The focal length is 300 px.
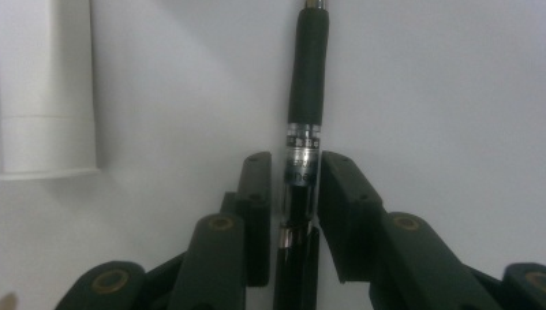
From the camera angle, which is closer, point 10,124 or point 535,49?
point 10,124

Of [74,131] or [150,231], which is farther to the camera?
[150,231]

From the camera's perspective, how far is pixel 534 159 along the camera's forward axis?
0.372ft

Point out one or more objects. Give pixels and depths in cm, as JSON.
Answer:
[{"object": "black pen", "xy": [306, 94], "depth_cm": 9.4}]

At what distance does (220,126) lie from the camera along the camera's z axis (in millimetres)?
110

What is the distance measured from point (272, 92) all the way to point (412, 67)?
0.053m

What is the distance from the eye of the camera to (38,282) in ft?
0.366

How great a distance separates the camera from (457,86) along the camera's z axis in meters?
0.111

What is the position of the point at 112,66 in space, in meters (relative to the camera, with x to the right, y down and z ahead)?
(-0.059, -0.033, 0.108)

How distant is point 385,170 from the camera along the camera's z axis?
11.2 centimetres

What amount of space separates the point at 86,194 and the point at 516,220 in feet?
0.539

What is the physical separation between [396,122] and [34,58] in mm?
120

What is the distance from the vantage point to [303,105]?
8.6 cm

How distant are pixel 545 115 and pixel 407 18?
6.4cm

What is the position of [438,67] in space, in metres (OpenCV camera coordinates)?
(0.062, -0.033, 0.111)

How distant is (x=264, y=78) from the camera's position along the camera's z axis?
0.110 m

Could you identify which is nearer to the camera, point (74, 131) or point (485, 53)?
point (74, 131)

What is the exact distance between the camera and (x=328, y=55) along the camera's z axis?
4.32 inches
